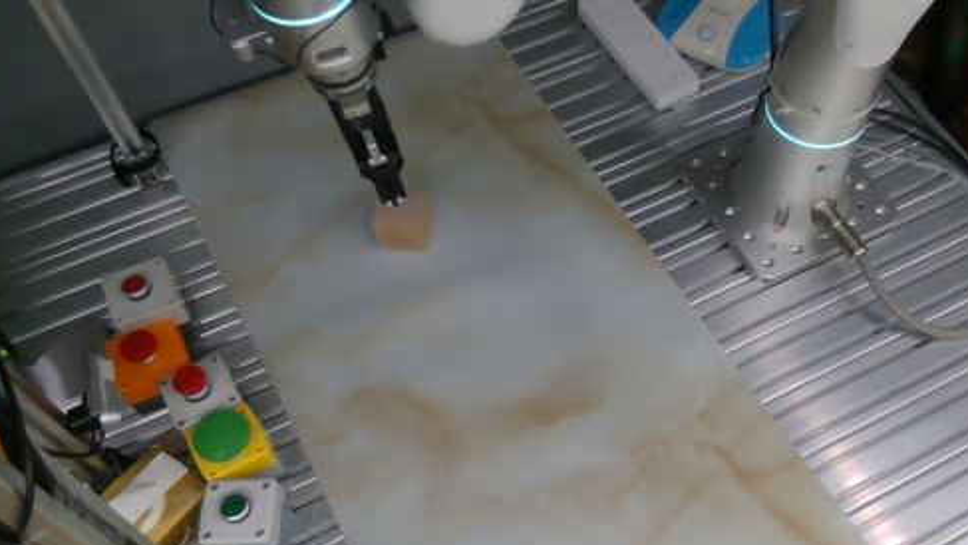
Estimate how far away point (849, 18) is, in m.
0.90
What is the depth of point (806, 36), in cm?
97.4
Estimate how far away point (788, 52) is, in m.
1.01
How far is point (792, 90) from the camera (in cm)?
103.1
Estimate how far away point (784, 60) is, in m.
1.02
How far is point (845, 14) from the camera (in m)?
0.90
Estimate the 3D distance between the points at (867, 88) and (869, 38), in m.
0.09
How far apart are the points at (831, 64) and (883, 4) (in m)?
0.09
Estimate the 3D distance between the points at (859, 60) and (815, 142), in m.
0.13
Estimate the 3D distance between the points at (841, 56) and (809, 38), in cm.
3.9
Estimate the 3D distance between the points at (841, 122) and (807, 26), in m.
0.13
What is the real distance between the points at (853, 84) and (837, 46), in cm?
6.4
